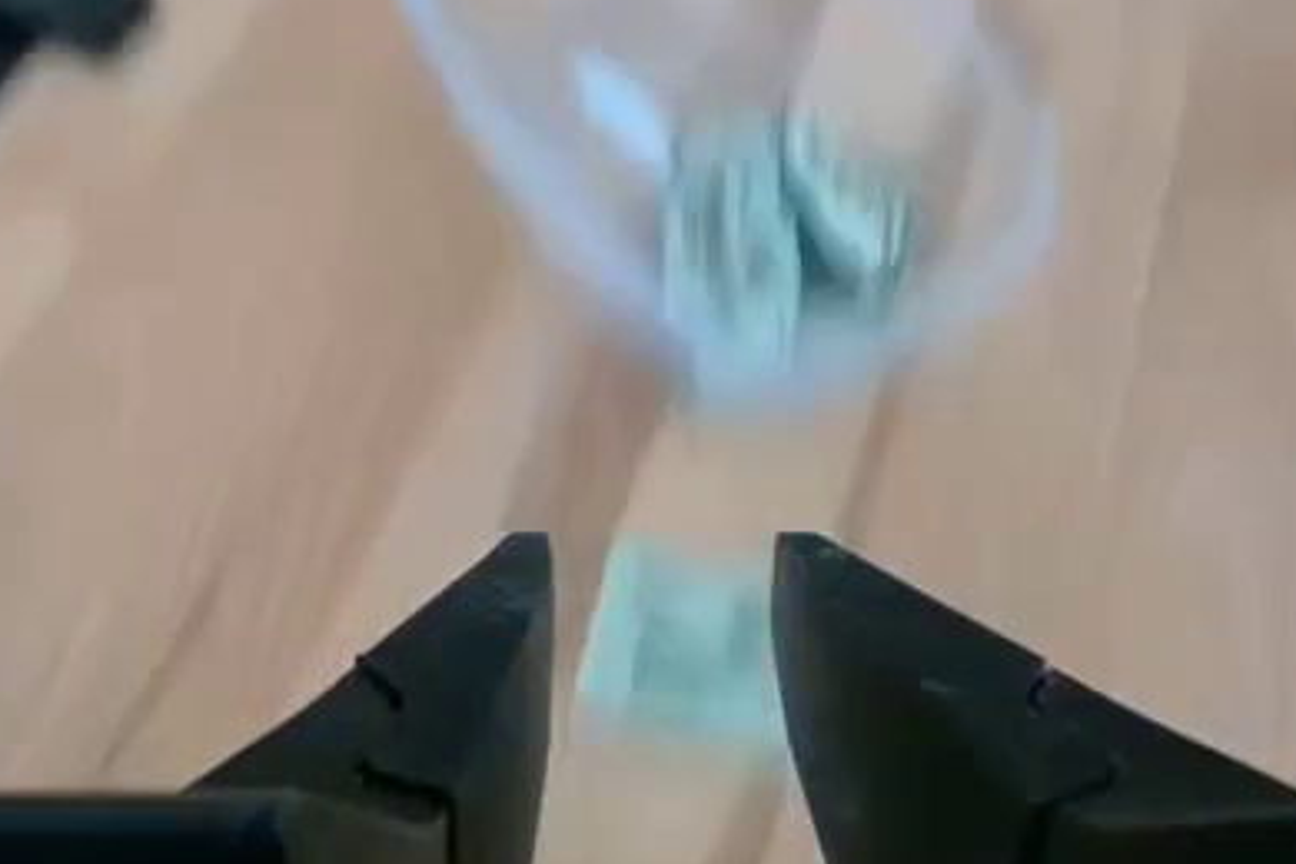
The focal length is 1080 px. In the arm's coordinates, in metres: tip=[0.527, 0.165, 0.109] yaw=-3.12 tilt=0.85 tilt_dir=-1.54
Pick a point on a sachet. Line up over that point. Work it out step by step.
Sachet: at (672, 659)
Spot straight below the gripper: (613, 757)
Gap right in the image ≈ 0.011 m
Gap up in the image ≈ 0.018 m
Image right, in the arm's axes = (cos(yaw), sin(yaw)) = (cos(-3.12), sin(-3.12)) = (-1.000, -0.022)
Image up, in the arm's axes = (-sin(yaw), cos(yaw)) = (0.022, -1.000)
Move = gap right × image right + gap up × image up = 0.011 × (-1.000, -0.022) + 0.018 × (0.022, -1.000) = (-0.011, -0.018) m
New position = tip + move = (0.527, 0.165) + (-0.011, -0.018) = (0.516, 0.147) m
Distance to move = √((-0.011)² + (-0.018)²) = 0.021 m
Lined up already (within 0.02 m)? 0.021 ≥ 0.02, so no
